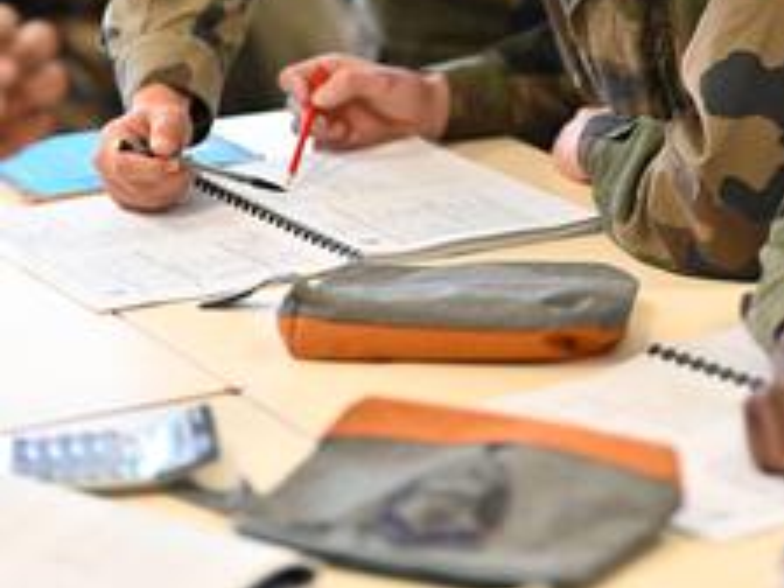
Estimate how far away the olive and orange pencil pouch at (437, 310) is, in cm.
235.2
